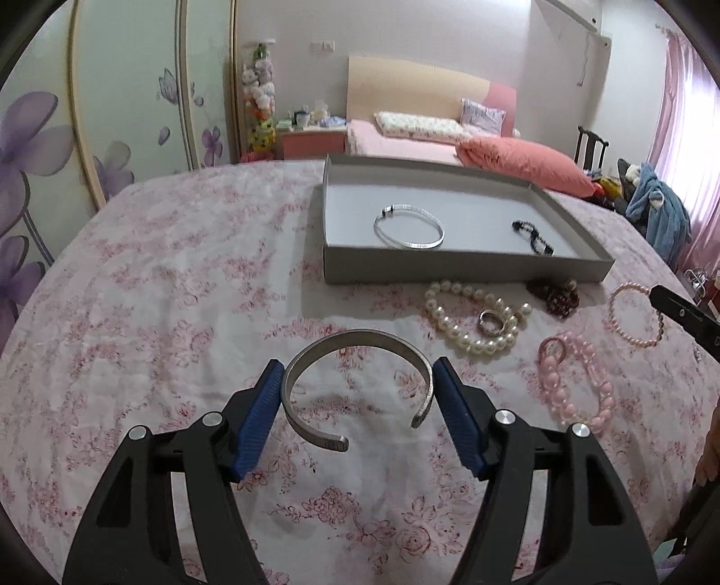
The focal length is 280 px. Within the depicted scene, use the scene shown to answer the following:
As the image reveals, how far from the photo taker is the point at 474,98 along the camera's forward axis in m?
1.746

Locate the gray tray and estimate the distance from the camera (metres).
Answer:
[450,272], 0.207 metres

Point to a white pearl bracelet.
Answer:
[473,322]

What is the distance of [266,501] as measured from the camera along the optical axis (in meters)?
0.099

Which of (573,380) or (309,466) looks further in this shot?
(573,380)

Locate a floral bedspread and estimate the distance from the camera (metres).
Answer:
[157,315], 0.171 metres

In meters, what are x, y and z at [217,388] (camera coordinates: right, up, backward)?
(-0.082, -0.055, -0.139)

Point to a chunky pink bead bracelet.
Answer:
[574, 383]

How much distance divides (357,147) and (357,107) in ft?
2.197

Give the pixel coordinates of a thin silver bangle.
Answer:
(408, 227)

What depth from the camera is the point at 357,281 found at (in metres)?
0.206

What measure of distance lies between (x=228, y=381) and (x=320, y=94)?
7.425 ft

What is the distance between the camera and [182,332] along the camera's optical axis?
0.163 m

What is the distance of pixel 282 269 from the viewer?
216mm

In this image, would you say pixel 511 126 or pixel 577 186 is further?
pixel 511 126

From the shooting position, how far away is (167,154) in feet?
3.154

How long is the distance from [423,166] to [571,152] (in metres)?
3.193

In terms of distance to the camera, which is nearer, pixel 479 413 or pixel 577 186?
pixel 479 413

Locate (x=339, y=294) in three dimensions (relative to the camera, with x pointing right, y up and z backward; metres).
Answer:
(-0.014, -0.002, -0.200)

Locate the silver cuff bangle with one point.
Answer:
(360,383)

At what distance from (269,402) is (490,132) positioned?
2.447m

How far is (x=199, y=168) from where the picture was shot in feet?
4.152

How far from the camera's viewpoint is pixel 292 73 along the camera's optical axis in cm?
158.1
